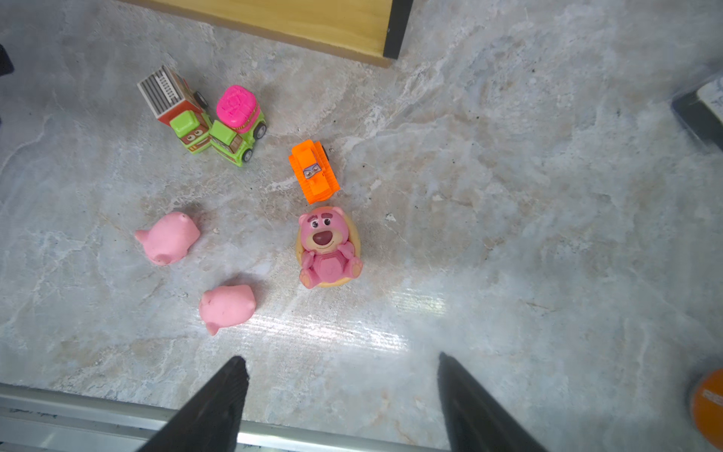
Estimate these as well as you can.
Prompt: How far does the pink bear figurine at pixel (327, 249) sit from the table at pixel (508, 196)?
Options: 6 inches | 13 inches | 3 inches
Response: 6 inches

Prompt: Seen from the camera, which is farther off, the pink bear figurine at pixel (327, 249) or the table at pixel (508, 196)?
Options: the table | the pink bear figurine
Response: the table

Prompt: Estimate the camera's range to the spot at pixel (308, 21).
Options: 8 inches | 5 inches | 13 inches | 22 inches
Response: 8 inches

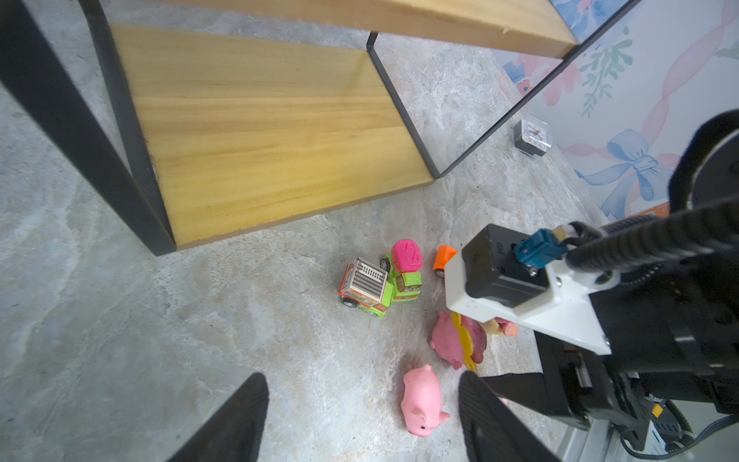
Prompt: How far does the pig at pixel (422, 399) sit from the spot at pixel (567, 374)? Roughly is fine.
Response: 4 inches.

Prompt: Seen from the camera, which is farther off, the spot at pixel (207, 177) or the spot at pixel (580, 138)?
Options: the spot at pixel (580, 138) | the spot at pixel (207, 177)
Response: the spot at pixel (580, 138)

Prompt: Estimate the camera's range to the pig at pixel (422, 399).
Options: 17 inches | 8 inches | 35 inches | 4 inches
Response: 8 inches

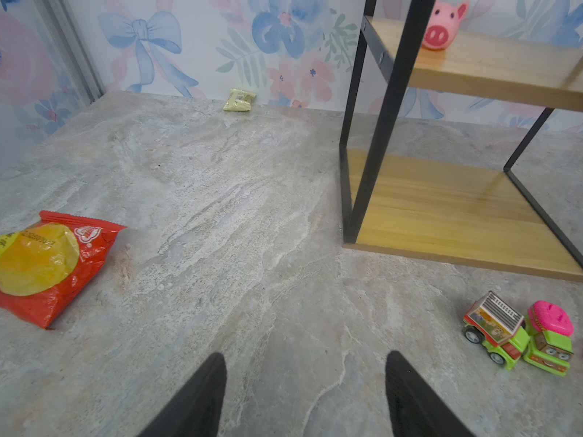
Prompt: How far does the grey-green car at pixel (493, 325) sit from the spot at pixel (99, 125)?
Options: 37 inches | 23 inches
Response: 23 inches

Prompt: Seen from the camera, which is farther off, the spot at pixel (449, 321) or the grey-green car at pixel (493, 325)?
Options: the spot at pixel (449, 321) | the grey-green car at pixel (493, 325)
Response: the spot at pixel (449, 321)

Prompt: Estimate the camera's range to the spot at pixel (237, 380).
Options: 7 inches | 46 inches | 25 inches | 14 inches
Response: 7 inches

